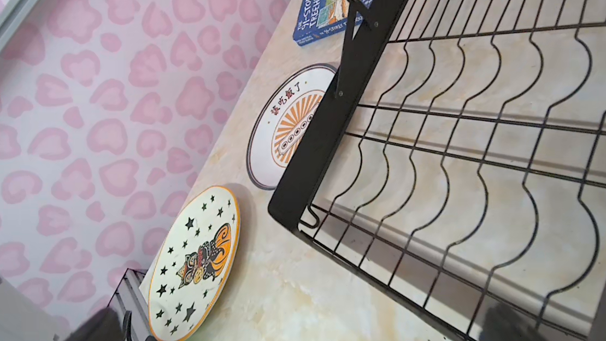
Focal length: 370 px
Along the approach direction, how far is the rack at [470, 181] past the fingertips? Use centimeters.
20

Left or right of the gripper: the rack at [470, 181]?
right

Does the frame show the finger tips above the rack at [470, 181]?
no

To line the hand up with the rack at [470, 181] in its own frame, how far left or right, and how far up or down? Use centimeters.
right by 16, then down by 11

